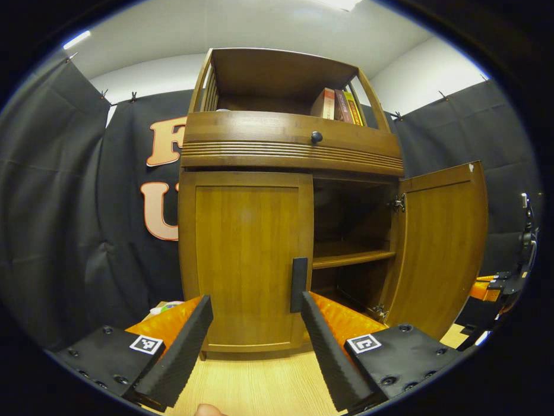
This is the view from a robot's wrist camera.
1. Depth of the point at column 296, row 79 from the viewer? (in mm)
665 mm.
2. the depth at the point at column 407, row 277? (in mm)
387 mm.
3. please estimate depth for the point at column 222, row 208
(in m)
0.368 m.
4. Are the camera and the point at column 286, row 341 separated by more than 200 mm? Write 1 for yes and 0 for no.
1
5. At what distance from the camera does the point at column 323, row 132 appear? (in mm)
411 mm.
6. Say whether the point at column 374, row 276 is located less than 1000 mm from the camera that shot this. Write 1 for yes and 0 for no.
1
